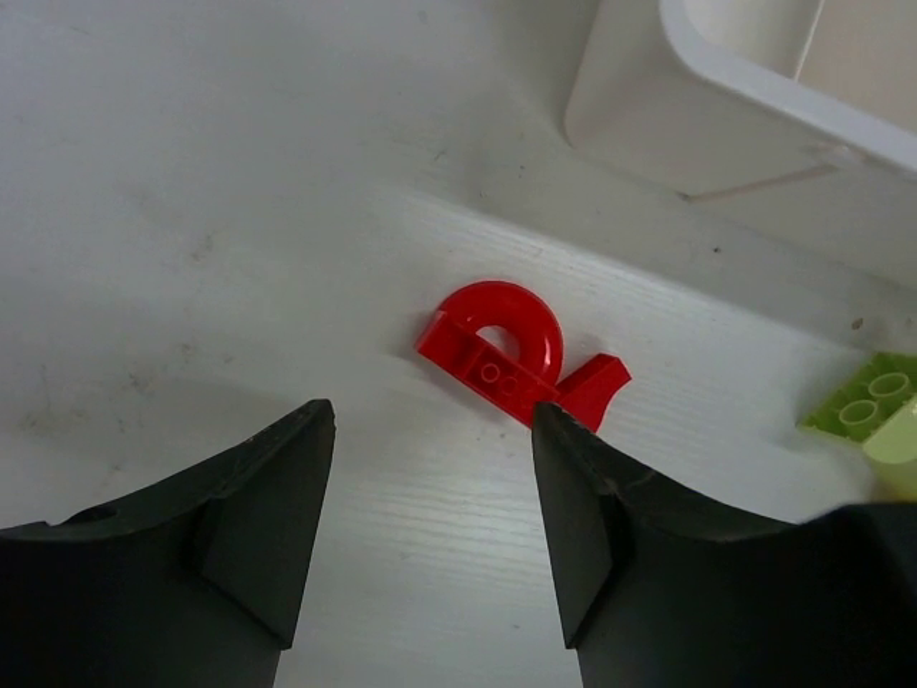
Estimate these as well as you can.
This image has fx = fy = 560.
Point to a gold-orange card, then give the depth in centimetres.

gold-orange card not found

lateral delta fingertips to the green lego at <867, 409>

right: 15.7 centimeters

